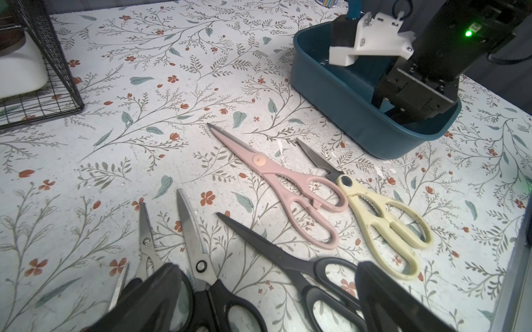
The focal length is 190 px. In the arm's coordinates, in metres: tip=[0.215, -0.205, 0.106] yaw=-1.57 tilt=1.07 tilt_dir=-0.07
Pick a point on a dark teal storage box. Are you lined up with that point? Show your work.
Dark teal storage box: at (337, 88)
Going straight down, the gripper lands at: (252, 283)
Offset right in the picture ≈ 0.100 m
Offset up in the picture ≈ 0.208 m
Picture right, in the arm's axes = (cos(yaw), sin(yaw)) = (cos(-1.57), sin(-1.57)) = (0.001, -1.000)
Picture up, in the arm's axes = (-sin(yaw), cos(yaw)) = (1.000, 0.001)
Move = offset right × picture right + offset up × picture up = 0.100 × (0.001, -1.000) + 0.208 × (1.000, 0.001) = (0.208, -0.100) m
New position = tip + move = (0.215, -0.205) + (0.208, -0.100) = (0.423, -0.305) m
Length of the move = √(0.208² + (-0.100)²) = 0.231 m
Lined up (within 0.02 m)? 0.231 ≥ 0.02, so no
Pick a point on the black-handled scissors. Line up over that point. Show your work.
Black-handled scissors: at (292, 265)
Going straight down, the gripper lands at: (252, 283)
Offset right in the picture ≈ 0.039 m
Offset up in the picture ≈ 0.014 m
Picture right, in the arm's axes = (cos(yaw), sin(yaw)) = (cos(-1.57), sin(-1.57)) = (0.001, -1.000)
Picture up, in the arm's axes = (-sin(yaw), cos(yaw)) = (1.000, 0.001)
Move = offset right × picture right + offset up × picture up = 0.039 × (0.001, -1.000) + 0.014 × (1.000, 0.001) = (0.014, -0.039) m
New position = tip + move = (0.215, -0.205) + (0.014, -0.039) = (0.229, -0.244) m
Length of the move = √(0.014² + (-0.039)²) = 0.041 m
Lined up already (within 0.02 m)? 0.041 ≥ 0.02, so no
